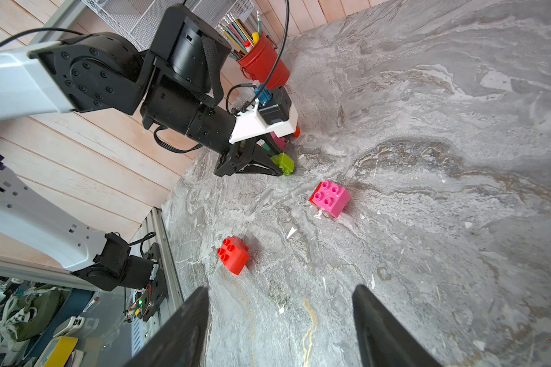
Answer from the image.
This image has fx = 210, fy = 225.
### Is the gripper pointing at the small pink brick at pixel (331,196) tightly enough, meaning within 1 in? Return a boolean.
False

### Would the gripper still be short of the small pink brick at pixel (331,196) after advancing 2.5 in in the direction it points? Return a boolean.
True

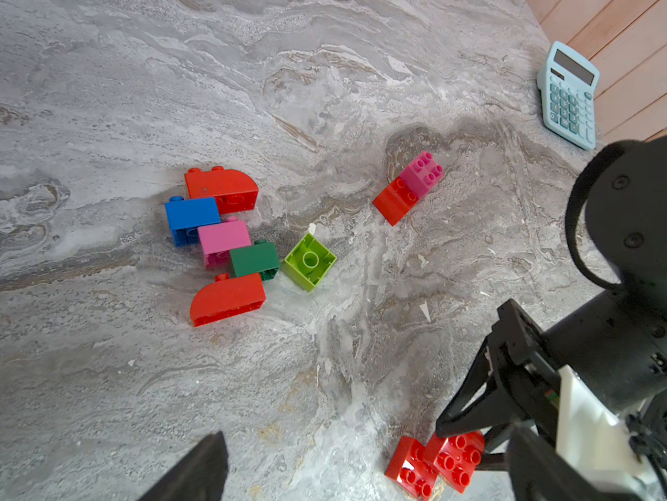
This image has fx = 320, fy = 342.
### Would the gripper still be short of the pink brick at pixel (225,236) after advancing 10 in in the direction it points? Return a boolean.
False

